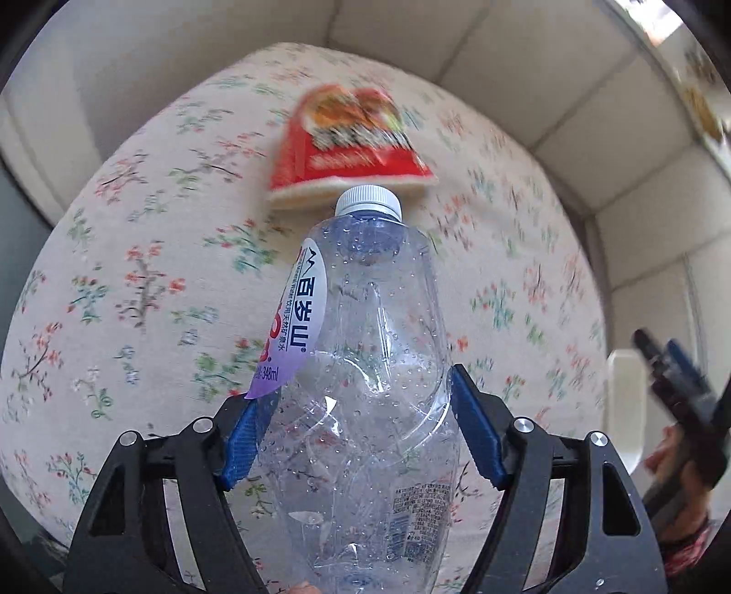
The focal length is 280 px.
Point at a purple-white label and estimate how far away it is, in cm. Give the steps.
Location: (300, 312)
Edge pixels: (273, 391), (321, 256)
Size in the image = sqrt((321 - 273)^2 + (391 - 256)^2) = 143 px
Physical size ≈ 4.8 cm
Depth = focal length * physical size / size in the image = 280 * 4.8 / 143 = 9.4 cm
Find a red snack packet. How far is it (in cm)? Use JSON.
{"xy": [346, 139], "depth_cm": 17.5}
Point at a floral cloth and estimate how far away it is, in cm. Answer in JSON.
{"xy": [148, 302], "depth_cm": 13.8}
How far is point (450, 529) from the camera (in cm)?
14.7
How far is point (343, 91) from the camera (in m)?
0.176
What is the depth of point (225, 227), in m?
0.169
